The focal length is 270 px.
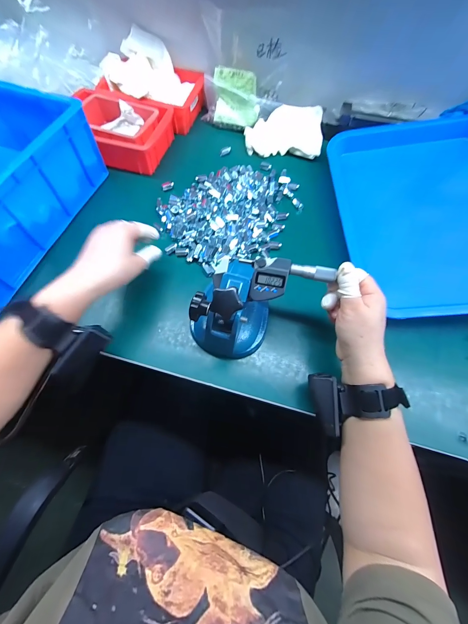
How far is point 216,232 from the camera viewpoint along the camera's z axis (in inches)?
17.51

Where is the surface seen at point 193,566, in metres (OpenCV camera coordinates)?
(-0.041, 0.259, 0.275)

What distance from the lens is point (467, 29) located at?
0.434 m

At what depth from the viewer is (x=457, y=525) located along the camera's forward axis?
98.4 cm

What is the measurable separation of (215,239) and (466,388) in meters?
0.416

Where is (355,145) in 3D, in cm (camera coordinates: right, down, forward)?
(23.6, -32.3, 51.9)

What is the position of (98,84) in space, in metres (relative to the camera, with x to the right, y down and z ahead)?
(-0.277, -0.468, 0.545)

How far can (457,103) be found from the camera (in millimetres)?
507

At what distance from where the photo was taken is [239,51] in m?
0.494

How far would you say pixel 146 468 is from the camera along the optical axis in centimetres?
47.9

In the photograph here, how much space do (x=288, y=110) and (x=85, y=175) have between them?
0.416 meters

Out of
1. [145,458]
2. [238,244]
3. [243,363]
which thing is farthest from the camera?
[145,458]

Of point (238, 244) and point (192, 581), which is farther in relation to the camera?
point (238, 244)

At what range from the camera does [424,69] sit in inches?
19.09

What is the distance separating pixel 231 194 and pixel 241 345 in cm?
28.2

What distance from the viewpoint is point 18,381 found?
0.290 metres

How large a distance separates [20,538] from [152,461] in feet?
0.642

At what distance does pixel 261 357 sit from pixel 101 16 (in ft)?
2.366

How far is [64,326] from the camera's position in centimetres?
30.0

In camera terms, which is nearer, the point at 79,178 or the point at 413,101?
the point at 79,178

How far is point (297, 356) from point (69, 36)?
78.2cm

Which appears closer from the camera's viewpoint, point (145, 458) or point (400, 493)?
point (400, 493)

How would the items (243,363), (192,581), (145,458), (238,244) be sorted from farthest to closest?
1. (145,458)
2. (238,244)
3. (243,363)
4. (192,581)
